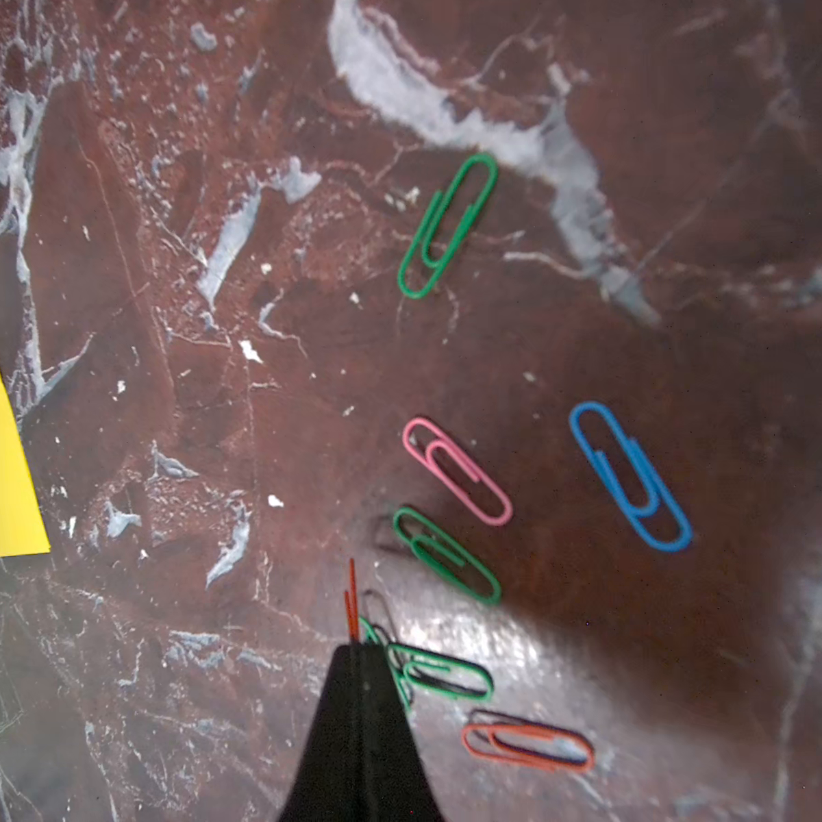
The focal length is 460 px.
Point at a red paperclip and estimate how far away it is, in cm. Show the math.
Location: (514, 755)
Opposite edges: (461, 733), (594, 756)
Size in the image = sqrt((594 - 461)**2 + (756 - 733)**2) = 135 px
Physical size ~ 2.9 cm
Distance = focal length * physical size / size in the image = 460 * 2.9 / 135 = 9.9 cm
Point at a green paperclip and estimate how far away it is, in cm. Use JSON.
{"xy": [437, 209], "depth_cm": 9.5}
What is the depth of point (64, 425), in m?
0.192
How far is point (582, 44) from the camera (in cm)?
7.7
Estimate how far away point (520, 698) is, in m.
0.102
